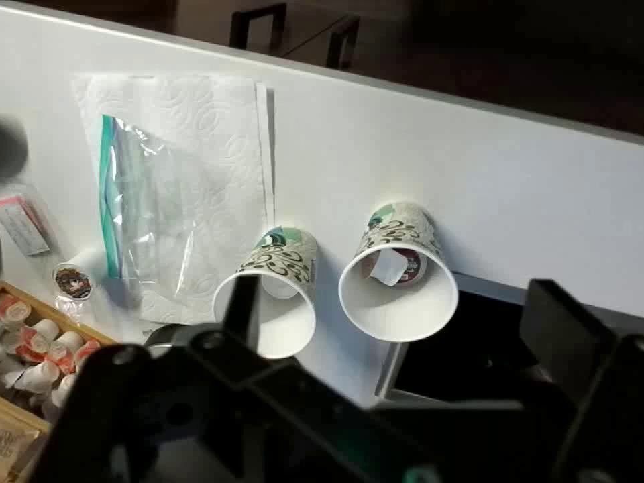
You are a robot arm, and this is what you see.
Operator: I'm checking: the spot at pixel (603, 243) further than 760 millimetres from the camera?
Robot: No.
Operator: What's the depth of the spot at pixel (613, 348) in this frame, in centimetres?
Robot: 12.4
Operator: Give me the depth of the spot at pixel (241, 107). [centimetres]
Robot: 43.5
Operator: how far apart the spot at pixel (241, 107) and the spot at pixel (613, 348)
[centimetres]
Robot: 37.2
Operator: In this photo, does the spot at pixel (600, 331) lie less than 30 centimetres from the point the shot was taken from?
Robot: Yes.
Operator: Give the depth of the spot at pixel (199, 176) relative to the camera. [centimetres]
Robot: 47.4
